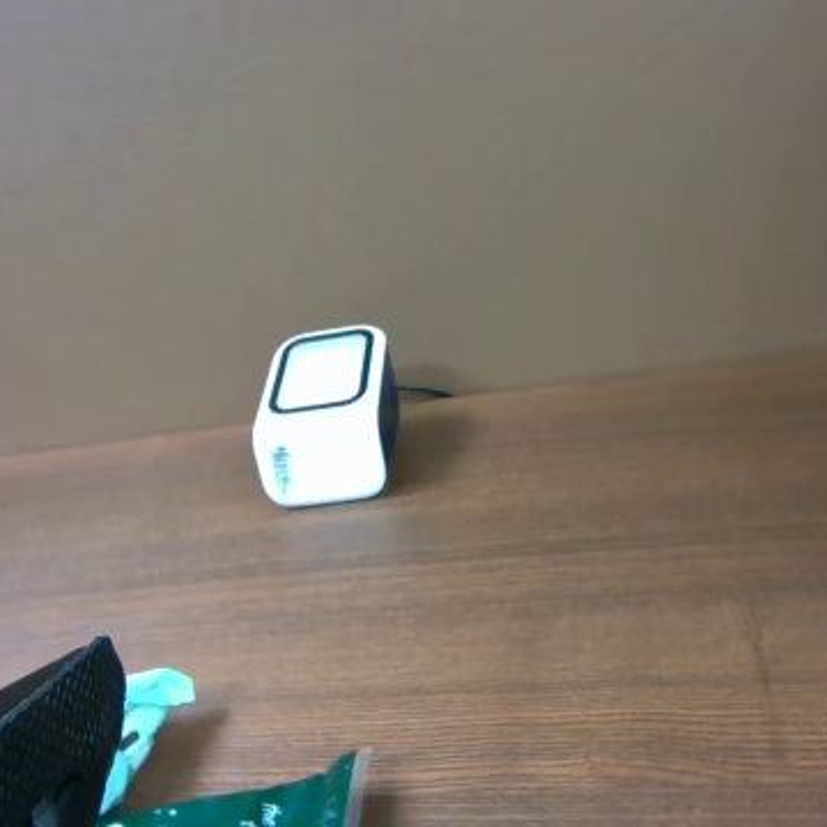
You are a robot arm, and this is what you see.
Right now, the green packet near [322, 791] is 23 cm from the gripper tips.
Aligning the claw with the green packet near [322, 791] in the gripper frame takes 6 cm left and 18 cm down.
